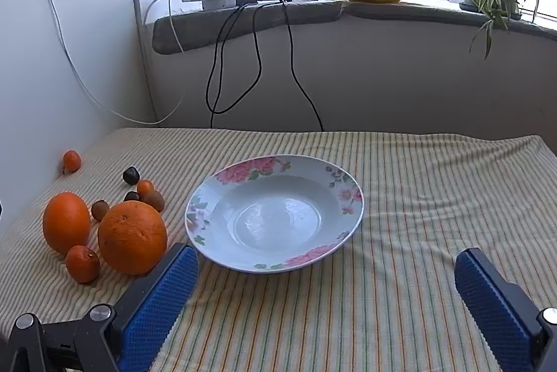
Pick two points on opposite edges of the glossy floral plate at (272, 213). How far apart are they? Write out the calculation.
True size ≈ 17.3 cm
Edges: (185, 225), (362, 202)
Apparent size = √((362 - 185)² + (225 - 202)²) = 178 px
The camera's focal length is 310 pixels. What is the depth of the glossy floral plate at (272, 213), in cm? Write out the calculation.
Distance from the camera = focal length × true size / apparent size = 310 × 17.3 / 178 = 30.1 cm
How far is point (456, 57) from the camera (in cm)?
53.9
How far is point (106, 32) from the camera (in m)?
0.48
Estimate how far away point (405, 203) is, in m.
0.34
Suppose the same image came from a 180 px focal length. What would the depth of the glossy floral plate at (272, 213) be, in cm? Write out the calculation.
Distance from the camera = focal length × true size / apparent size = 180 × 17.3 / 178 = 17.5 cm
